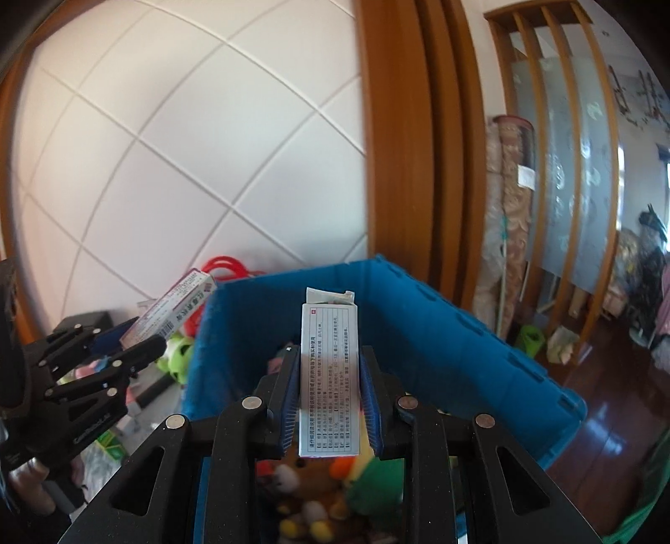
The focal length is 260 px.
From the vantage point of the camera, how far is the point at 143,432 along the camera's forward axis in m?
0.448

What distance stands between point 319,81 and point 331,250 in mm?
599

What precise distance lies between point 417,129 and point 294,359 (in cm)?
81.1

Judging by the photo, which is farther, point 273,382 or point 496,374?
point 496,374

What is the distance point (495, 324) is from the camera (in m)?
1.066

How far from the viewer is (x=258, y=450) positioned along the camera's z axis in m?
0.061

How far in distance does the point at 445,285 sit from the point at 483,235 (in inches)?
10.48

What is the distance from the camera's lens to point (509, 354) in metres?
0.268

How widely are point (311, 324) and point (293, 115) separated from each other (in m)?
0.796

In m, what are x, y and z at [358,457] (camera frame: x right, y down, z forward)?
(0.029, 0.177, 0.223)

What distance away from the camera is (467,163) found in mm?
766

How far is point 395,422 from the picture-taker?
70 mm

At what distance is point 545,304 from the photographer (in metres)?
1.109

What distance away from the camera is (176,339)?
657 millimetres

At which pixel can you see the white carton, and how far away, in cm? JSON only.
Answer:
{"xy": [330, 377], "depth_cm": 10.8}

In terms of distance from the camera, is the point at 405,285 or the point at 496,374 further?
the point at 405,285

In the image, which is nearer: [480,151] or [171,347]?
[171,347]

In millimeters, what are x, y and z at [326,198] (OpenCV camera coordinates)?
(-11, -286, 822)
